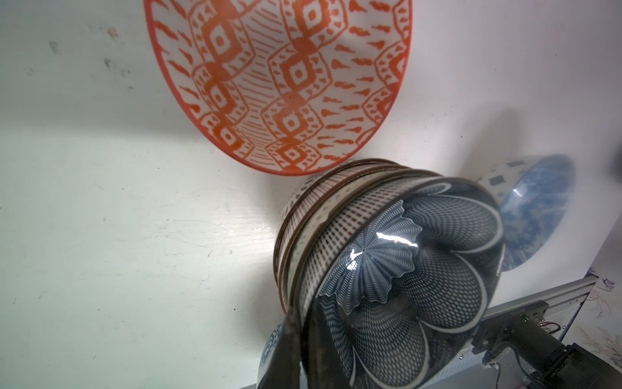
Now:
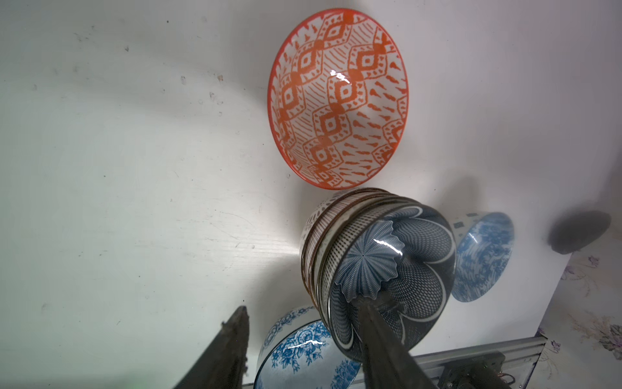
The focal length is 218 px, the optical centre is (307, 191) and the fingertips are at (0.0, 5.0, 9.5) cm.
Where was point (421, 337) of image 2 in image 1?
[452, 354]
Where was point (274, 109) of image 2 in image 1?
[185, 68]
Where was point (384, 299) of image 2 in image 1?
[398, 304]
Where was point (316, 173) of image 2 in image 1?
[280, 153]
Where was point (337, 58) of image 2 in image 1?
out of view
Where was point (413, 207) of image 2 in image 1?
[436, 185]
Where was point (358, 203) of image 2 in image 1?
[343, 186]
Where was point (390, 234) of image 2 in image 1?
[400, 217]
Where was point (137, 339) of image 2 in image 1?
[123, 368]
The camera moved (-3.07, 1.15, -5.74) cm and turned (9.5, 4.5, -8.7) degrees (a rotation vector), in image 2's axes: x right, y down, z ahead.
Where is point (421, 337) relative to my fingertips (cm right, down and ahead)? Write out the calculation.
In image 1: (452, 354)
Lens distortion: small
Corrected for the turn = (452, 354) rotated by (-9.5, -4.5, 8.7) degrees = (418, 431)
Shift in y = 431 − 337 = 94 px
Pixels from centre = 431 − 191 = 240 px
Depth = (focal length × move down − pixels from centre × move ahead) / shift = (218 × 1.15 − 240 × (-5.74)) / 94 = (250.7 − (-1377.6)) / 94 = 1628.3 / 94 = 17.3 cm
Right of the camera ≈ 9.1 cm
Down from the camera ≈ 10.8 cm
Offset = (right, down, depth) − fingertips = (9.1, 10.8, 17.3) − (0.0, 5.0, 9.5) = (9.1, 5.8, 7.8) cm
If I closed now, would that point be between the fingertips? no
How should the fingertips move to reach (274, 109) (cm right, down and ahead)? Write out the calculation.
In image 1: (185, 68)
Lens distortion: small
Corrected for the turn = (185, 68) rotated by (-9.5, -4.5, 8.7) degrees = (190, 91)
Shift in x = 190 − 274 = -84 px
Pixels from centre = 190 − 307 = -117 px
Depth = (focal length × move right − pixels from centre × move ahead) / shift = (218 × (-3.07) − (-117) × (-5.74)) / (-84) = (-669.26 − 671.58) / (-84) = -1340.84 / (-84) = 16.0 cm
Right of the camera ≈ -2.4 cm
Down from the camera ≈ -5.6 cm
Offset = (right, down, depth) − fingertips = (-2.4, -5.6, 16.0) − (0.0, 5.0, 9.5) = (-2.4, -10.6, 6.5) cm
If I closed now, would that point be between the fingertips? no
